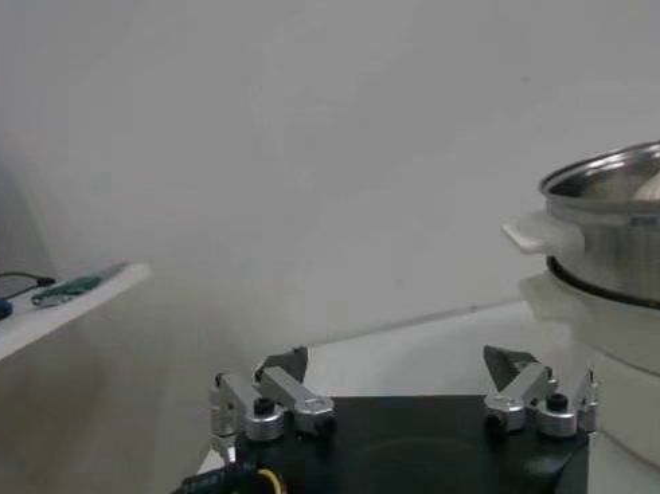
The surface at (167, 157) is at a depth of 69 centimetres.
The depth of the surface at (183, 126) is 68 centimetres.
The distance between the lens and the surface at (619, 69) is 57 centimetres.
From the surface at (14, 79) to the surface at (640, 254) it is 83 centimetres.
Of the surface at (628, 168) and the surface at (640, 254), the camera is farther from the surface at (628, 168).
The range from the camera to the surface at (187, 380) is 79 centimetres.
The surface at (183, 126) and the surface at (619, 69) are 63 centimetres apart.
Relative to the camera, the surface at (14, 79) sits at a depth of 69 centimetres.
